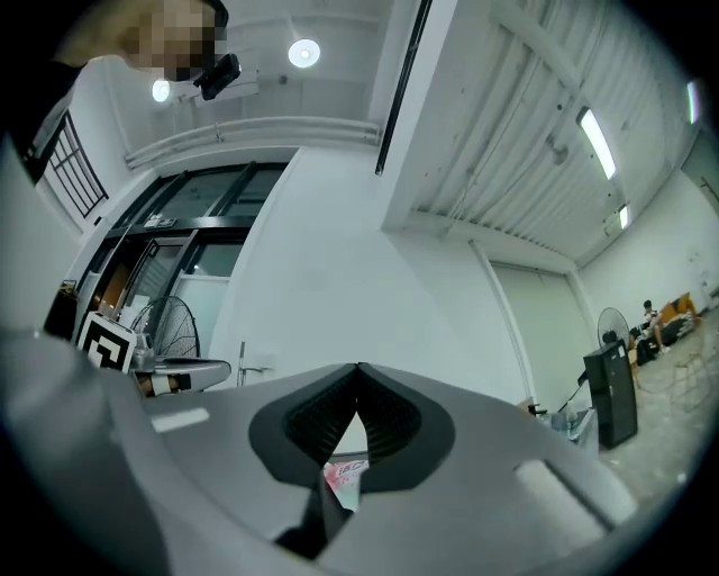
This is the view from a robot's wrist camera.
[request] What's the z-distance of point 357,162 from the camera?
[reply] 237.9 centimeters
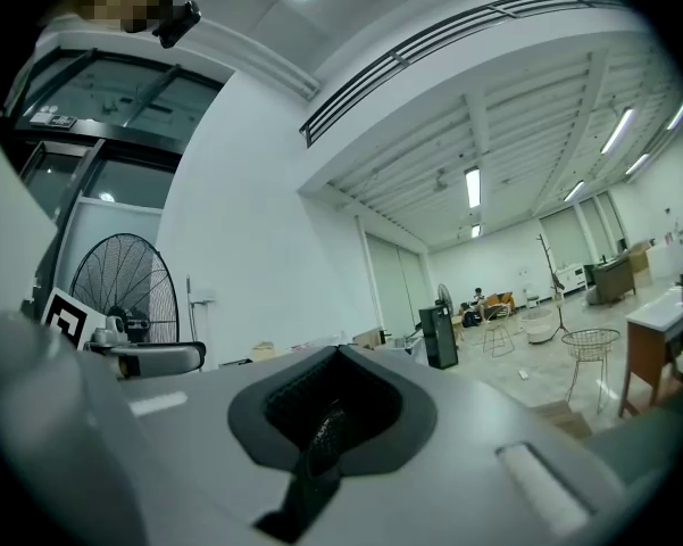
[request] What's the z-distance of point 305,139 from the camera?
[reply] 216.0 centimeters
